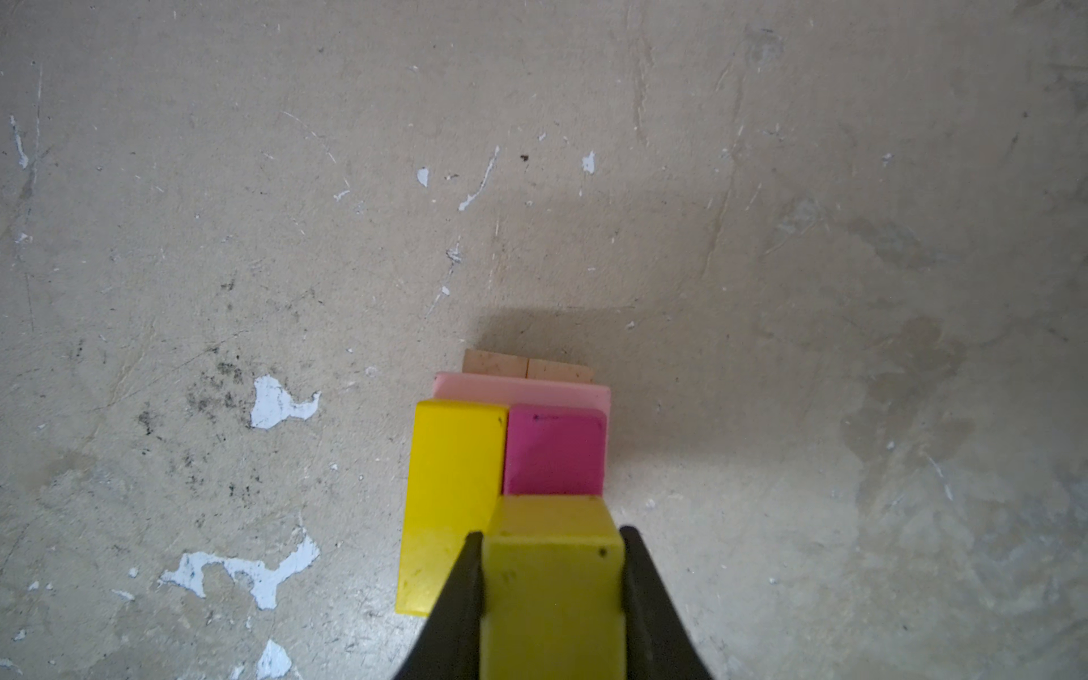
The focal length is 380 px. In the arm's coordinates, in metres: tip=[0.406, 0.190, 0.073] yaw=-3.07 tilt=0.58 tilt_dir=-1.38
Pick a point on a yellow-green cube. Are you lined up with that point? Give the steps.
Yellow-green cube: pixel (553, 582)
Where the gripper would land: (538, 556)
Error right in the image: about 0.004 m
Error up in the image: about 0.002 m
Image right, in the arm's axes = (cos(yaw), sin(yaw)) = (cos(-3.07), sin(-3.07)) = (-0.997, -0.072)
Image up, in the arm's axes = (-sin(yaw), cos(yaw)) = (0.072, -0.997)
Move = error right * image right + error up * image up = 0.004 * (-0.997, -0.072) + 0.002 * (0.072, -0.997) = (-0.004, -0.002) m
Goal = tip + move = (0.406, 0.190) + (-0.004, -0.002) = (0.402, 0.188) m
Distance to move = sqrt((-0.004)^2 + (-0.002)^2) = 0.004 m
Lined up (within 0.02 m)? 0.004 < 0.02, so yes
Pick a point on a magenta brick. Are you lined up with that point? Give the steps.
Magenta brick: pixel (553, 451)
Where the gripper would land: (538, 556)
Error right in the image: about 0.004 m
Error up in the image: about 0.022 m
Image right, in the arm's axes = (cos(yaw), sin(yaw)) = (cos(-3.07), sin(-3.07)) = (-0.997, -0.072)
Image up, in the arm's axes = (-sin(yaw), cos(yaw)) = (0.072, -0.997)
Move = error right * image right + error up * image up = 0.004 * (-0.997, -0.072) + 0.022 * (0.072, -0.997) = (-0.002, -0.022) m
Goal = tip + move = (0.406, 0.190) + (-0.002, -0.022) = (0.404, 0.168) m
Distance to move = sqrt((-0.002)^2 + (-0.022)^2) = 0.022 m
Lined up (within 0.02 m)? 0.022 >= 0.02, so no
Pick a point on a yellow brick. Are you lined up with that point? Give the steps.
Yellow brick: pixel (454, 471)
Where the gripper would land: (538, 556)
Error right in the image: about -0.027 m
Error up in the image: about 0.016 m
Image right, in the arm's axes = (cos(yaw), sin(yaw)) = (cos(-3.07), sin(-3.07)) = (-0.997, -0.072)
Image up, in the arm's axes = (-sin(yaw), cos(yaw)) = (0.072, -0.997)
Move = error right * image right + error up * image up = -0.027 * (-0.997, -0.072) + 0.016 * (0.072, -0.997) = (0.028, -0.014) m
Goal = tip + move = (0.406, 0.190) + (0.028, -0.014) = (0.434, 0.176) m
Distance to move = sqrt(0.028^2 + (-0.014)^2) = 0.031 m
Lined up (within 0.02 m)? 0.031 >= 0.02, so no
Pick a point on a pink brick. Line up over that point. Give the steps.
Pink brick: pixel (525, 391)
Where the gripper would land: (538, 556)
Error right in the image: about -0.006 m
Error up in the image: about 0.038 m
Image right, in the arm's axes = (cos(yaw), sin(yaw)) = (cos(-3.07), sin(-3.07)) = (-0.997, -0.072)
Image up, in the arm's axes = (-sin(yaw), cos(yaw)) = (0.072, -0.997)
Move = error right * image right + error up * image up = -0.006 * (-0.997, -0.072) + 0.038 * (0.072, -0.997) = (0.009, -0.037) m
Goal = tip + move = (0.406, 0.190) + (0.009, -0.037) = (0.415, 0.153) m
Distance to move = sqrt(0.009^2 + (-0.037)^2) = 0.038 m
Lined up already (within 0.02 m)? 0.038 >= 0.02, so no
